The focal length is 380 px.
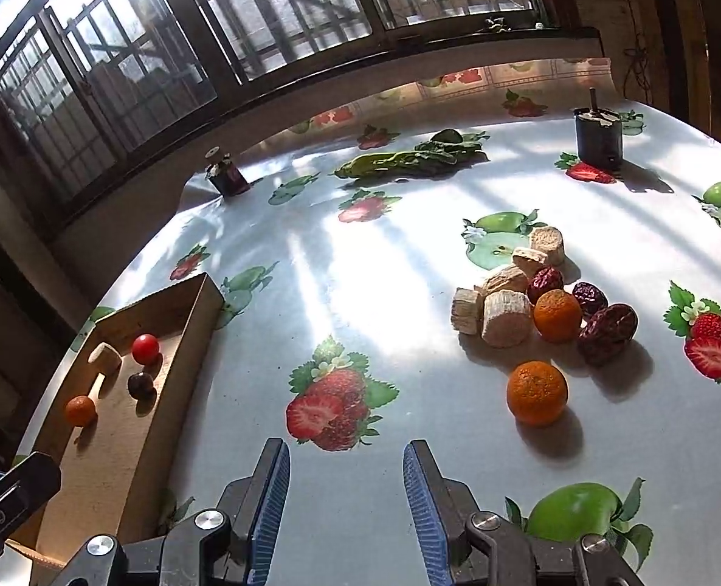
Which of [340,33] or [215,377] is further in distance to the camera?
[340,33]

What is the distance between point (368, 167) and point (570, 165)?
25.2 centimetres

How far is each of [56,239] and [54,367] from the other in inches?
31.20

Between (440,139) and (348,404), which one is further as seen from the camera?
(440,139)

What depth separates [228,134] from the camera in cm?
125.7

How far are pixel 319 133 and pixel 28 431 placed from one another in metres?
0.674

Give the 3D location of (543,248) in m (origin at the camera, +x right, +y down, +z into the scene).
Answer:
(0.131, -0.036, 0.245)

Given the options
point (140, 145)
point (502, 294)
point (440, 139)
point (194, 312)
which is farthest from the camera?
point (140, 145)

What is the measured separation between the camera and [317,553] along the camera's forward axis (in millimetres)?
153

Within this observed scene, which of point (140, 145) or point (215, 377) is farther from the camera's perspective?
point (140, 145)

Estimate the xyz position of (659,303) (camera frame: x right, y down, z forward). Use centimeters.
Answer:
(20.3, -0.3, 19.4)

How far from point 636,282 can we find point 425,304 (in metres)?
0.161

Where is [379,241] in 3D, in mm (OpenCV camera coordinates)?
(17, -49, 350)

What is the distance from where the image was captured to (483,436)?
0.580 ft

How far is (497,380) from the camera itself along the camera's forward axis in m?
0.200

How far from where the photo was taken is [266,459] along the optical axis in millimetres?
97

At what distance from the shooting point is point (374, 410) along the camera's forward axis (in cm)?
21.2

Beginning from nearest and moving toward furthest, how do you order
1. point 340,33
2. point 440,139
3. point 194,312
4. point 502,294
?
point 502,294, point 194,312, point 440,139, point 340,33

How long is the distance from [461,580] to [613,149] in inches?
17.02

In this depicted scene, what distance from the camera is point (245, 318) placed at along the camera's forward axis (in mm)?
331

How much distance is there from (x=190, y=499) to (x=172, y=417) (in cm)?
6.9

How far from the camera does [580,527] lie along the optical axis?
0.401 feet

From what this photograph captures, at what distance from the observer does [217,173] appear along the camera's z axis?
650 mm
